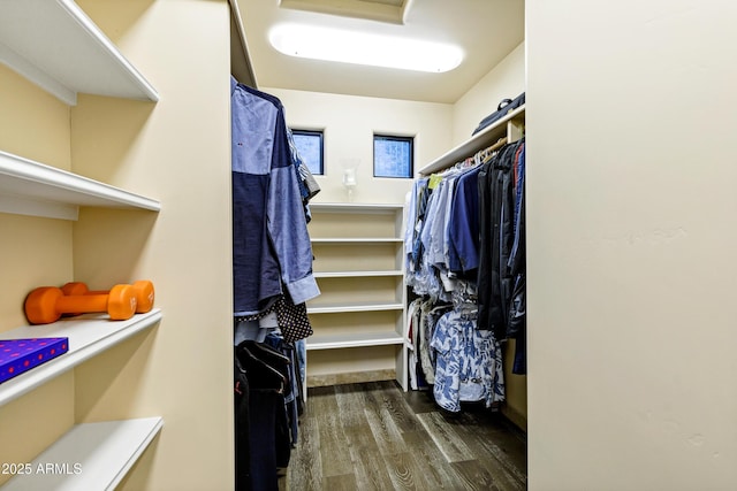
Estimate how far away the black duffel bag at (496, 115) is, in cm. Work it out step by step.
Endpoints: (472, 133), (525, 100)
Physical size ≈ 37.9 cm
Size in the image = sqrt((525 - 472)^2 + (133 - 100)^2) = 62 px
Focal length ≈ 310 px
Depth = focal length * physical size / size in the image = 310 * 37.9 / 62 = 189.5 cm
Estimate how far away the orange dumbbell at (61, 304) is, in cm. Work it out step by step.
Endpoints: (23, 306), (136, 303)
Physical size ≈ 29.7 cm
Size in the image = sqrt((136 - 23)^2 + (306 - 303)^2) = 113 px
Depth = focal length * physical size / size in the image = 310 * 29.7 / 113 = 81.5 cm
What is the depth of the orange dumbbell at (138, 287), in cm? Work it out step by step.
Endpoints: (62, 292), (154, 292)
Physical size ≈ 26.8 cm
Size in the image = 154 - 62 = 92 px
Depth = focal length * physical size / size in the image = 310 * 26.8 / 92 = 90.3 cm
